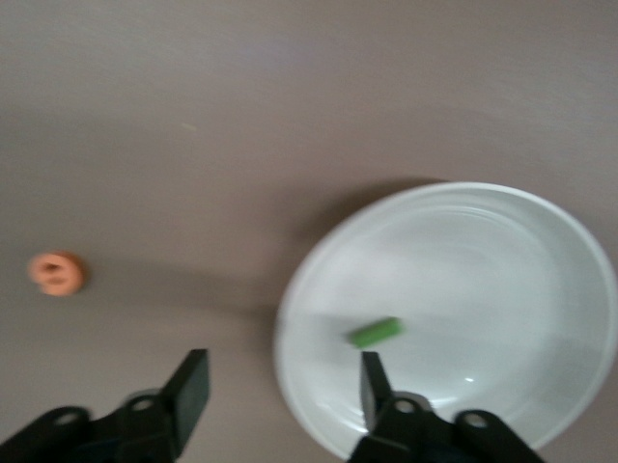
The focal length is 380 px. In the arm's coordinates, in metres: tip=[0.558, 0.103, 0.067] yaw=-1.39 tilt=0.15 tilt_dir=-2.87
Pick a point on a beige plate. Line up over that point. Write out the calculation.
Beige plate: at (502, 280)
Where the gripper would land: (290, 315)
Offset right in the picture ≈ 0.129 m
Offset up in the picture ≈ 0.014 m
Picture right, in the arm's axes = (cos(yaw), sin(yaw)) = (cos(-1.39), sin(-1.39)) = (0.180, -0.984)
Picture up, in the arm's axes = (-sin(yaw), cos(yaw)) = (0.984, 0.180)
Move = offset right × picture right + offset up × picture up = 0.129 × (0.180, -0.984) + 0.014 × (0.984, 0.180) = (0.037, -0.124) m
New position = tip + move = (0.558, 0.103) + (0.037, -0.124) = (0.595, -0.021) m
Distance to move = √(0.037² + (-0.124)²) = 0.129 m
Lined up before moving (within 0.02 m)? 0.129 ≥ 0.02, so no
